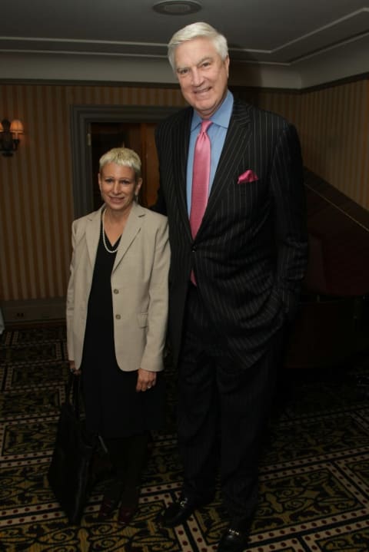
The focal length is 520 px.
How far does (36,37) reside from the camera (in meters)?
4.32

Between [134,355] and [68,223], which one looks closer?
[134,355]

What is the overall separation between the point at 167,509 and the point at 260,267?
3.96ft

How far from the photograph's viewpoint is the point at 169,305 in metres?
2.08

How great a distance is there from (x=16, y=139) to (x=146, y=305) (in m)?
3.78

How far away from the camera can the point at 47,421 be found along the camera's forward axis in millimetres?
3303

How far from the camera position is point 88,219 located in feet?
7.08

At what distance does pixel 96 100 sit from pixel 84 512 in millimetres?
4204

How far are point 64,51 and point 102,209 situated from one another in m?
3.26

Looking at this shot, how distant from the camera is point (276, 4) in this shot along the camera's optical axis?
348 cm

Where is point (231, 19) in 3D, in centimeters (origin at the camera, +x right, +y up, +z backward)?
(34, 186, -379)

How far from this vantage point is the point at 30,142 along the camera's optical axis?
5.34 metres

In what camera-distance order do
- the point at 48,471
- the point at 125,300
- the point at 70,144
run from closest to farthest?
the point at 125,300 → the point at 48,471 → the point at 70,144

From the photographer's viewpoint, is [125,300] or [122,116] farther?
[122,116]

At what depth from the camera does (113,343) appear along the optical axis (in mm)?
2137

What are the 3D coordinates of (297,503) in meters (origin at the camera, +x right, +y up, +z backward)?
(0.53, -1.08, -2.48)

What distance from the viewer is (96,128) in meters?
6.42

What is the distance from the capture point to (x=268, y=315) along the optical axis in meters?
1.92

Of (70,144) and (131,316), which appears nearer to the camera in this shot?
(131,316)

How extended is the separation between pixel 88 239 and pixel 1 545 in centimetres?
133

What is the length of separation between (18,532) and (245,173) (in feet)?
5.91

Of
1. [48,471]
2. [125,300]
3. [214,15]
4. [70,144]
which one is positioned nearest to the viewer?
[125,300]

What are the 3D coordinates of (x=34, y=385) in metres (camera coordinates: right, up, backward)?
(-1.10, -0.80, -3.83)
